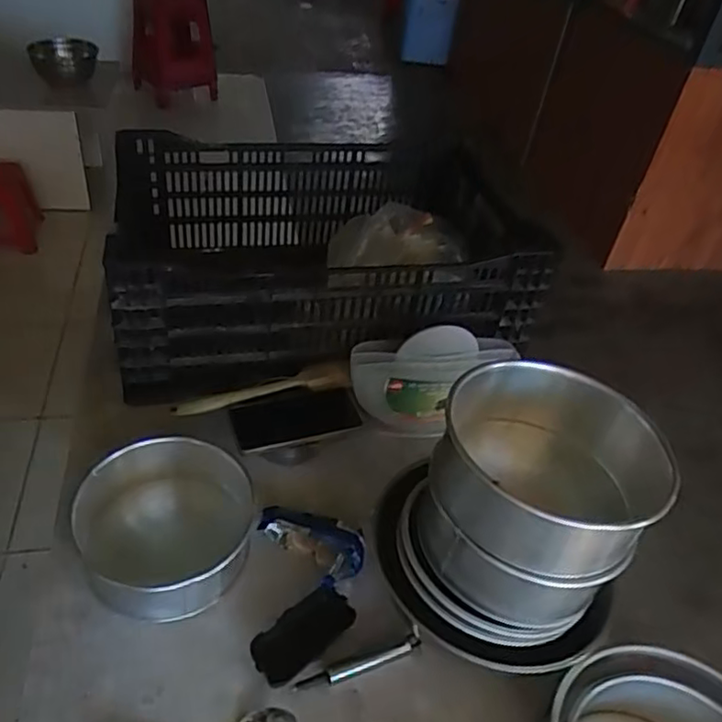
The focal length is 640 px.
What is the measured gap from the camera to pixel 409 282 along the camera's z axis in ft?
2.791

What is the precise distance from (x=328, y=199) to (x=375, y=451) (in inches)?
19.61

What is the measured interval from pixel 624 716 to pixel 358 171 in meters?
0.862

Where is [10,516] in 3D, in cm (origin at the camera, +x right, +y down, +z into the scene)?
(-81.4, 35.8, 144.9)

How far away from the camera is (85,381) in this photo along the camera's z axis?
1.703 metres

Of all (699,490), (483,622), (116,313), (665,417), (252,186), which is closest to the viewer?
(483,622)

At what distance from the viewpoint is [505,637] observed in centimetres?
59.6

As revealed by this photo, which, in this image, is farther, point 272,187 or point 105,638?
point 272,187

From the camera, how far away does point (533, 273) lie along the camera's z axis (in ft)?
2.948

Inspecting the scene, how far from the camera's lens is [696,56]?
216.3 centimetres

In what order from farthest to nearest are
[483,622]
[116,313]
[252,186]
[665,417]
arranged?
[665,417] > [252,186] > [116,313] > [483,622]

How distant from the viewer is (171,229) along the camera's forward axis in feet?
3.672

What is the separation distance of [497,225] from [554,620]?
72.5cm

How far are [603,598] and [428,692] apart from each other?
189 millimetres

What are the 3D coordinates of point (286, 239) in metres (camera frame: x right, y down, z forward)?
(-0.142, -0.230, 1.187)

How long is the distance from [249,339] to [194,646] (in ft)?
1.185

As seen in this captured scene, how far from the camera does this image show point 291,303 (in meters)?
0.815

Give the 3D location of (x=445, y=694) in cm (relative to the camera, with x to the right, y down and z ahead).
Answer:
(8.0, 32.1, 64.5)

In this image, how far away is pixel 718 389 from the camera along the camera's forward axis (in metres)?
2.179

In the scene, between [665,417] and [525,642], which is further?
[665,417]

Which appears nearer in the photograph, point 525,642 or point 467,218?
point 525,642

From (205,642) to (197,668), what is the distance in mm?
25

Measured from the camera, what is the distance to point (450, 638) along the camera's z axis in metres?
0.604
